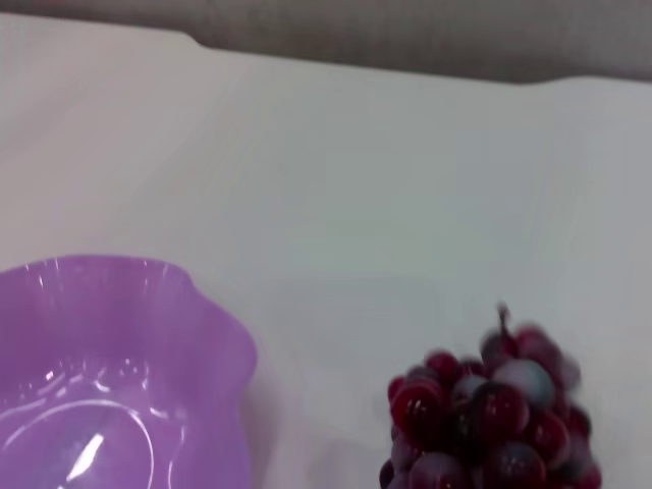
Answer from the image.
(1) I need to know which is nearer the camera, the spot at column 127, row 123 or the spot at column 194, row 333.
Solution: The spot at column 194, row 333.
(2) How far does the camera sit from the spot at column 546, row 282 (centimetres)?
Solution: About 37.7 centimeters.
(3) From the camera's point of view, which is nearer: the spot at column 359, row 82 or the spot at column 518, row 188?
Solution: The spot at column 518, row 188.
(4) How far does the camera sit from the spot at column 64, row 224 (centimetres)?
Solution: About 46.9 centimeters.
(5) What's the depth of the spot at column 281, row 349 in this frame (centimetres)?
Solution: About 36.3 centimeters.
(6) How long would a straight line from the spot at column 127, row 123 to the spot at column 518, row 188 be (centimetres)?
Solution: About 34.8 centimeters.
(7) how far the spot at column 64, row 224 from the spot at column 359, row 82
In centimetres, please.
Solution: About 28.3 centimeters.
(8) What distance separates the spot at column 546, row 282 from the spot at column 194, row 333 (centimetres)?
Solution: About 21.1 centimeters.
